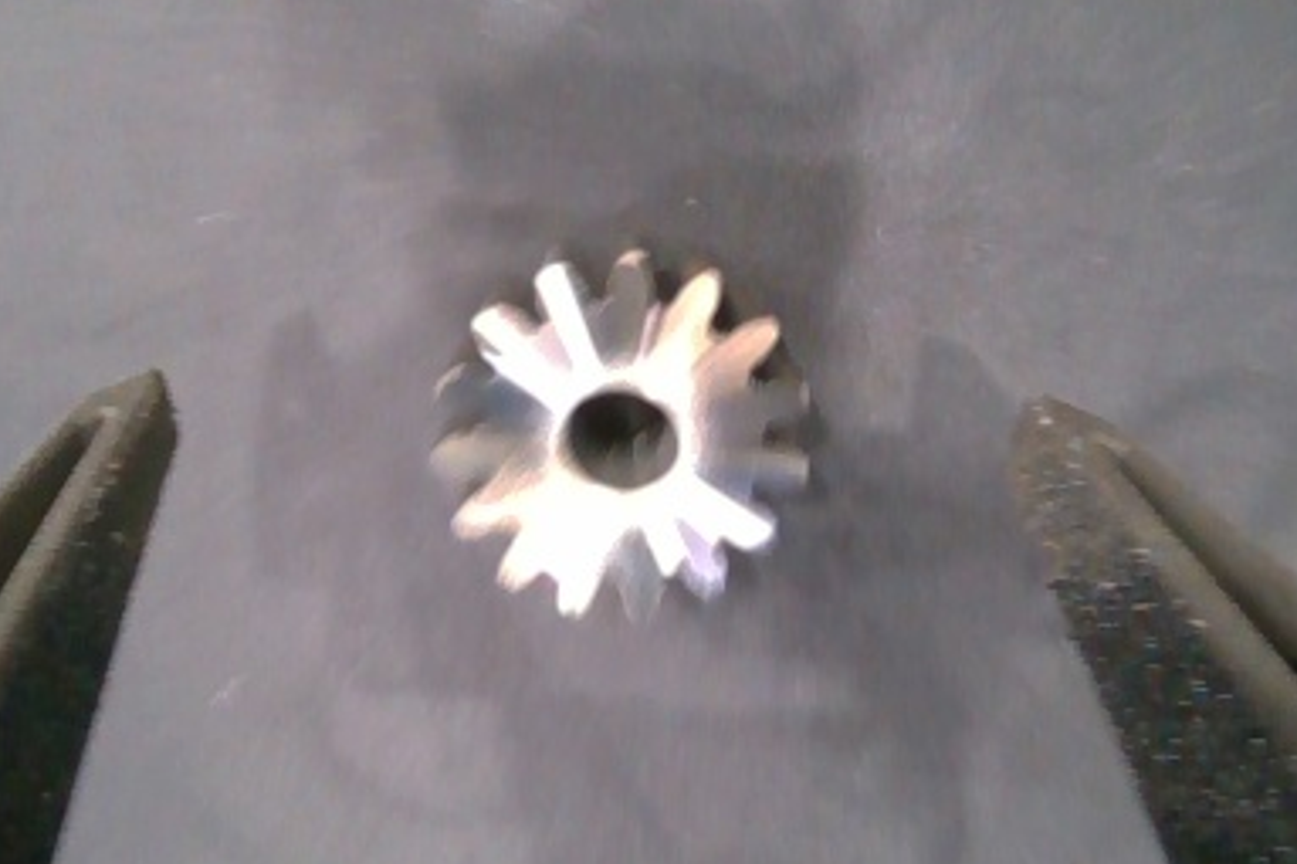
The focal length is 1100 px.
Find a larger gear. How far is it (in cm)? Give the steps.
Location: (611, 452)
Edges: (619, 262), (619, 591)
Size in pixels = 591 − 262 = 329 px
True size ≈ 4.6 cm
Depth = focal length × true size ÷ size in pixels = 1100 × 4.6 ÷ 329 = 15.4 cm
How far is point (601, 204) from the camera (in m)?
0.173
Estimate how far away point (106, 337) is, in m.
0.187
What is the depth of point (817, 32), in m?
0.163
